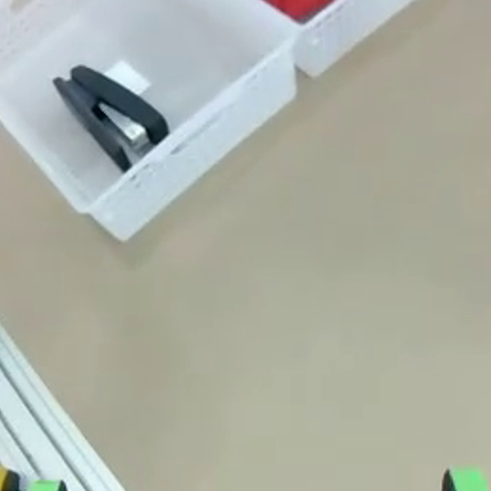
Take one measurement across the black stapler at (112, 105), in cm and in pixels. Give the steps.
Real size ≈ 5.0 cm
Endpoints: (85, 129), (130, 91)
Apparent size = √((130 - 85)² + (129 - 91)²) = 59 px
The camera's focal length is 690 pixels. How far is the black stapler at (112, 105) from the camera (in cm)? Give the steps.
Depth = focal length × real size / apparent size = 690 × 5.0 / 59 = 58.5 cm
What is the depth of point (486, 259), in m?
0.47
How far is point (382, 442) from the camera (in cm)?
44.1
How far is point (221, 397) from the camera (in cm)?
47.6
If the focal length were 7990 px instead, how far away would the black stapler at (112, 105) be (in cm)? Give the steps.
Depth = focal length × real size / apparent size = 7990 × 5.0 / 59 = 677.1 cm
